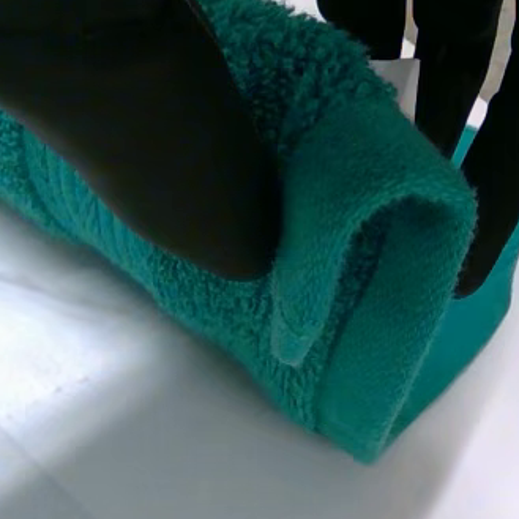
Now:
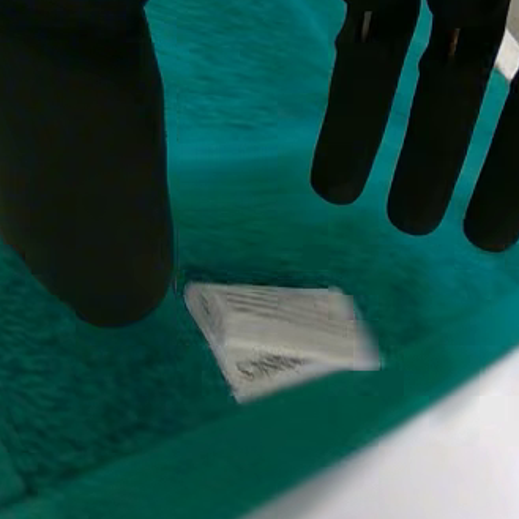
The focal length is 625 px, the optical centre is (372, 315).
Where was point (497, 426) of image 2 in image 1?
[512, 504]
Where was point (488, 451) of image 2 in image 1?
out of view
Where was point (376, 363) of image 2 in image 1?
moved
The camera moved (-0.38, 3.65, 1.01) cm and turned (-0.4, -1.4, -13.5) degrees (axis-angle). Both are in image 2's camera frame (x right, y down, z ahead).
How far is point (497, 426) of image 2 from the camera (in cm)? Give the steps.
In image 1: (512, 504)
Lens distortion: small
With the camera's turn undone = (512, 504) rotated by (0.4, 1.4, 13.5) degrees = (480, 529)
Disparity in y = 529 - 426 = 103 px
Pixels from centre = 529 - 315 = 214 px
Depth = (focal length * move down - pixels from centre * move ahead) / disparity = (625 * 3.65 - 214 * 1.01) / 103 = (2281.25 - 216.14) / 103 = 2065.11 / 103 = 20.0 cm
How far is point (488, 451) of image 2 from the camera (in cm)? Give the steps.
In image 1: out of view, so can't triangulate
Depth ≈ 18.7 cm
